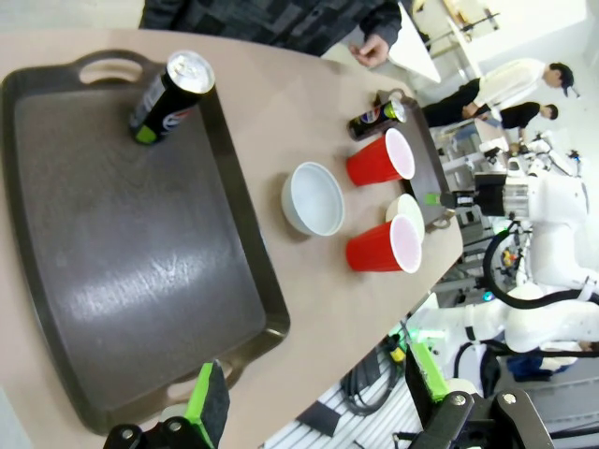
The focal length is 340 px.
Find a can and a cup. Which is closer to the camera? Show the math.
Can: at (169, 100), depth ~ 30.9 cm
Cup: at (386, 159), depth ~ 56.7 cm
Depths: 30.9 < 56.7
Closer to the camera: can
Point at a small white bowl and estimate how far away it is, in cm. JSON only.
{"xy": [311, 198], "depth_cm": 55.5}
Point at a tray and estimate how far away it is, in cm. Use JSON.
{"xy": [148, 268], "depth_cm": 36.1}
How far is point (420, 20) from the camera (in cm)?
450.1
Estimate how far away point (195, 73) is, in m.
0.306
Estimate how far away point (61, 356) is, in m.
0.267
